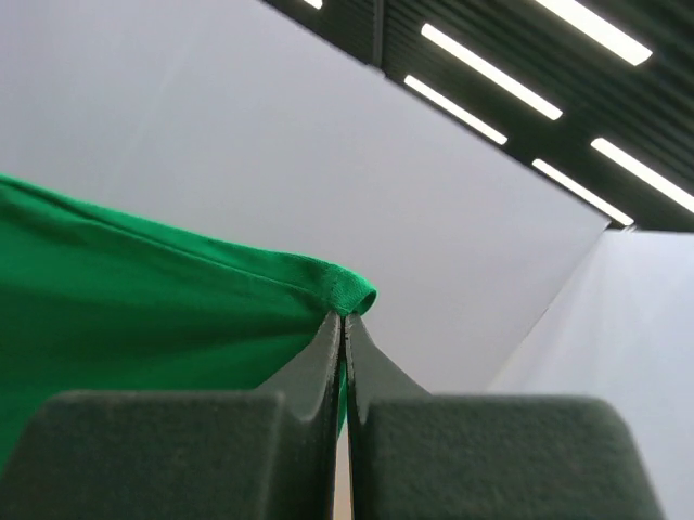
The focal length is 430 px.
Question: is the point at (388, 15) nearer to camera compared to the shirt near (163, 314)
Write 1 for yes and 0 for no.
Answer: 0

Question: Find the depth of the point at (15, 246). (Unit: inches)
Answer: 7 in

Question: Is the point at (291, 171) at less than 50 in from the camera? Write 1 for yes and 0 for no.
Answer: 1

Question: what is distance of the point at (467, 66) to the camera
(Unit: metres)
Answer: 3.20 m

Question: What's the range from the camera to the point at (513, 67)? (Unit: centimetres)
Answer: 294 cm

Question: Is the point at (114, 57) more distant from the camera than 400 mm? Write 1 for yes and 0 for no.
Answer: 1

